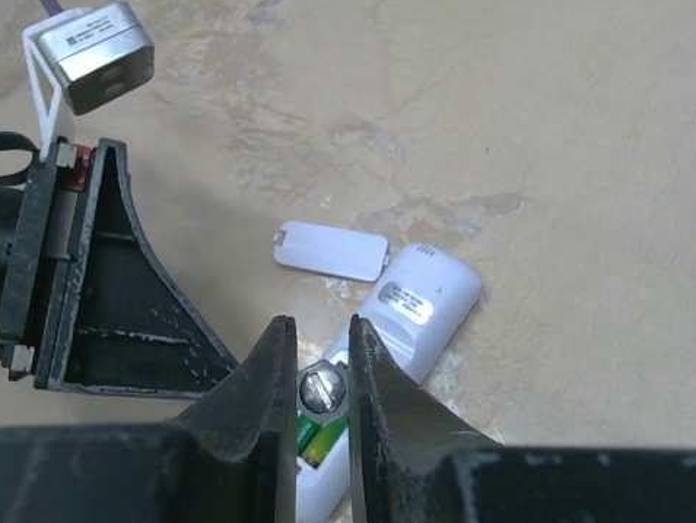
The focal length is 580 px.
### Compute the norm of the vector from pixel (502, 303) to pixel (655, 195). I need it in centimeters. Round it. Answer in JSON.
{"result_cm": 10}

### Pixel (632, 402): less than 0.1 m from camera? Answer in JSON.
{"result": false}

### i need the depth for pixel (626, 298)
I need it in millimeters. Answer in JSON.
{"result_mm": 272}

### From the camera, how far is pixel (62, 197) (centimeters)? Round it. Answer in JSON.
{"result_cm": 22}

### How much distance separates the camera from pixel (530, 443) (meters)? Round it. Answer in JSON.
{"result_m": 0.25}

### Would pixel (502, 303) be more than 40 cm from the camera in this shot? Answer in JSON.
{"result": false}

